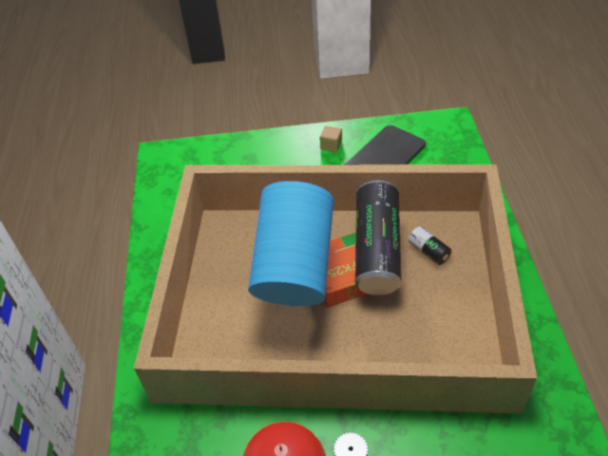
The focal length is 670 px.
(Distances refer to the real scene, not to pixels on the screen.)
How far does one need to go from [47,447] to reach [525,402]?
917 mm

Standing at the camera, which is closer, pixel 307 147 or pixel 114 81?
pixel 307 147

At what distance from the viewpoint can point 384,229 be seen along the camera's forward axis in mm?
776

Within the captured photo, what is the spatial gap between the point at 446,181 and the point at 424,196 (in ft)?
0.120

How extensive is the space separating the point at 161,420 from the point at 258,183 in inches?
12.65

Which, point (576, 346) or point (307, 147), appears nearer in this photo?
point (307, 147)

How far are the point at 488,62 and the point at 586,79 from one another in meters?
0.302

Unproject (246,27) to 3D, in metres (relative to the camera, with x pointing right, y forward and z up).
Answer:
(-0.204, 2.375, 0.714)

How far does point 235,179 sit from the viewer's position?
87.1 cm

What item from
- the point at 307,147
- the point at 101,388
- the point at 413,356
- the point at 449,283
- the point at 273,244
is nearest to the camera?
the point at 273,244

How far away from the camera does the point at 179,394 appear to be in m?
0.717

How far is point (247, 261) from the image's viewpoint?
0.856 metres

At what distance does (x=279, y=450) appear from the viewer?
612mm

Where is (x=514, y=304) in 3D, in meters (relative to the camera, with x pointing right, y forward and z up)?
(0.222, 0.704, -0.081)

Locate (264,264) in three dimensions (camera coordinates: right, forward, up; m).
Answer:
(-0.041, 0.693, -0.038)

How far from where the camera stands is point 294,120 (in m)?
2.019

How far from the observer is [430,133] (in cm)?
100.3

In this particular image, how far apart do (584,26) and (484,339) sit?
6.095 ft

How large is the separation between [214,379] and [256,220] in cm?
27.3

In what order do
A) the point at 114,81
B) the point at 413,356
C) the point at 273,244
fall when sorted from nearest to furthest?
1. the point at 273,244
2. the point at 413,356
3. the point at 114,81

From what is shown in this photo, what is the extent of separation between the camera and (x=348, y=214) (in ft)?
2.954

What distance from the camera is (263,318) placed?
797 millimetres

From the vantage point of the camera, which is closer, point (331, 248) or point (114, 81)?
point (331, 248)
